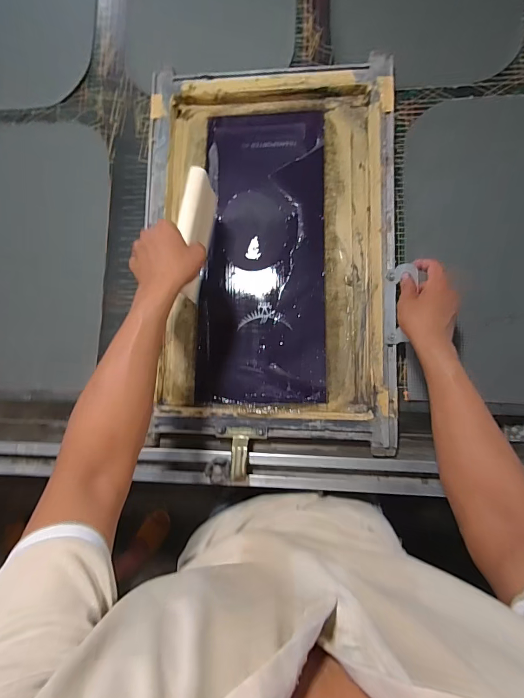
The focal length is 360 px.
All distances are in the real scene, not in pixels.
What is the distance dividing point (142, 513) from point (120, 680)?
135.3cm

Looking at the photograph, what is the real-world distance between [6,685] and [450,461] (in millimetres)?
403

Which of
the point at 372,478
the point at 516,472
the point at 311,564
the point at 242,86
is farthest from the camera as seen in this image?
the point at 242,86

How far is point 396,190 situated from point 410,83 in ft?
0.667

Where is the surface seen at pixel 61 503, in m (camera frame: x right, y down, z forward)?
(-0.168, 0.130, 0.302)

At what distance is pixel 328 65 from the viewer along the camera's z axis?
640 mm

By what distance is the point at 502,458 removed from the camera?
368 millimetres

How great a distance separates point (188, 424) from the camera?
0.589 metres

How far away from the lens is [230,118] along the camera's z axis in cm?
66.0

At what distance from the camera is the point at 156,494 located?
1423 millimetres

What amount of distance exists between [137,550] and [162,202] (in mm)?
1272

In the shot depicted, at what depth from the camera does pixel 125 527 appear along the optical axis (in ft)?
4.516

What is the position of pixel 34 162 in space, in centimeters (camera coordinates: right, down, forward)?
(-44.1, -36.1, 69.8)

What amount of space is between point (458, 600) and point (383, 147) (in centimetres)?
62.7

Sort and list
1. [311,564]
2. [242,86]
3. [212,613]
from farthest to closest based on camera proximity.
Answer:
1. [242,86]
2. [311,564]
3. [212,613]

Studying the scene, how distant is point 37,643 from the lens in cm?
20.5

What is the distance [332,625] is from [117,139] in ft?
2.639

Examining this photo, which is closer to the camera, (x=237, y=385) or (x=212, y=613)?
(x=212, y=613)

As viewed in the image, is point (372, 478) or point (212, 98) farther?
point (212, 98)

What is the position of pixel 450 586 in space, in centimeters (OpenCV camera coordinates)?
(14.9, 18.8, 28.5)

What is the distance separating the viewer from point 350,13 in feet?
2.176

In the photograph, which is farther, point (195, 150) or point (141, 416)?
point (195, 150)

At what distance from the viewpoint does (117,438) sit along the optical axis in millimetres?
351
